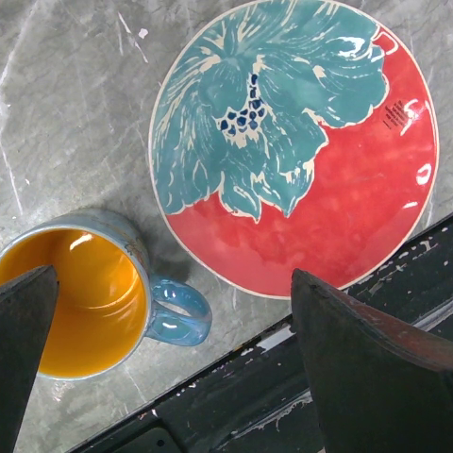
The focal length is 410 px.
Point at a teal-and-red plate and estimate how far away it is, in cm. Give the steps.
Pixel: (294, 142)
Opposite edges: (148, 149), (438, 149)
Size in the image = 438 - 148 = 290 px
Physical size ≈ 21.5 cm
Depth = focal length * physical size / size in the image = 410 * 21.5 / 290 = 30.4 cm
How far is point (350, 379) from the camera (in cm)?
9.4
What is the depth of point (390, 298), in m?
0.354
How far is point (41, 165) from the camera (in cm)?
31.1
